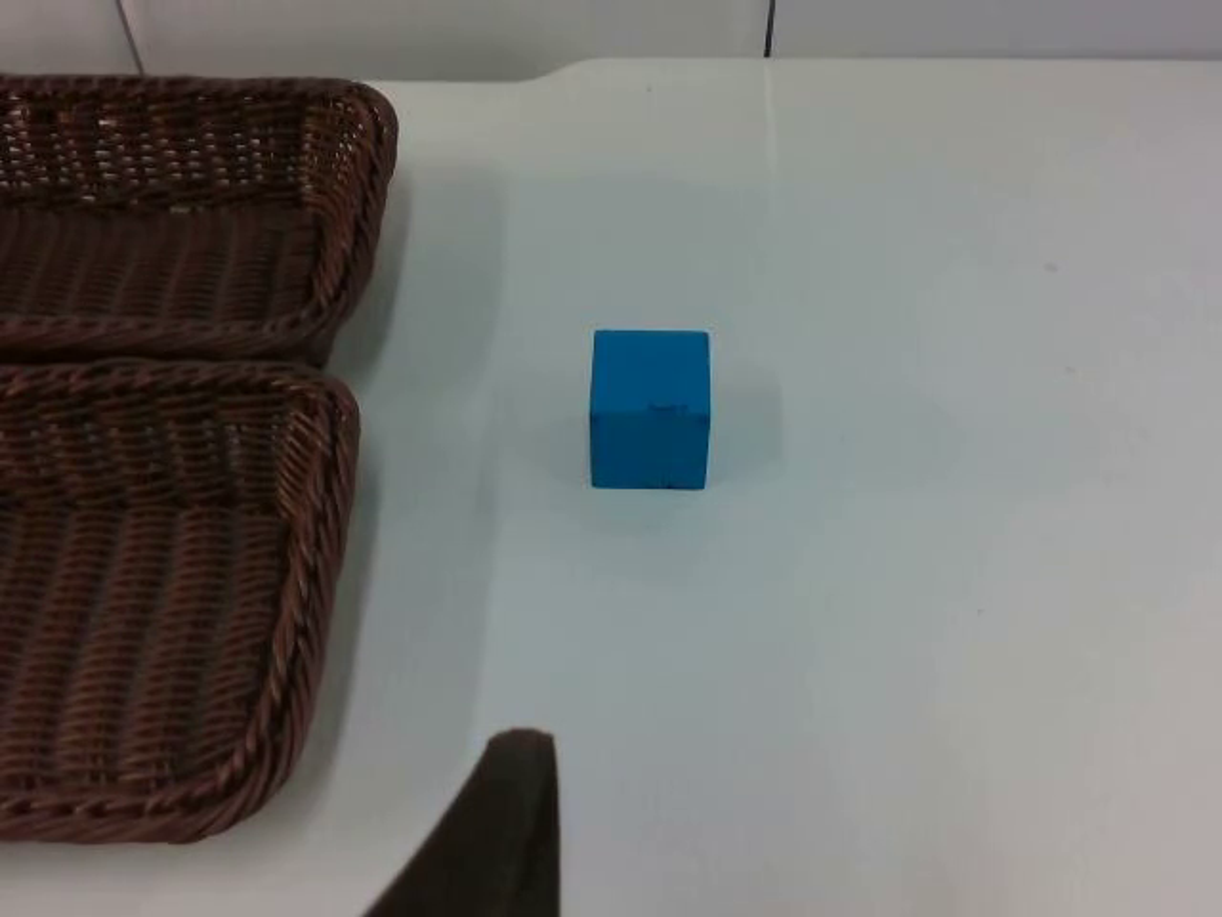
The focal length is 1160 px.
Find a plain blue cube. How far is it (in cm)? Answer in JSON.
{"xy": [652, 402], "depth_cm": 46.6}
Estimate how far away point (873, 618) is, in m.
0.456
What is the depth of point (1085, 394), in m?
0.534
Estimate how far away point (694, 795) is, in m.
0.409
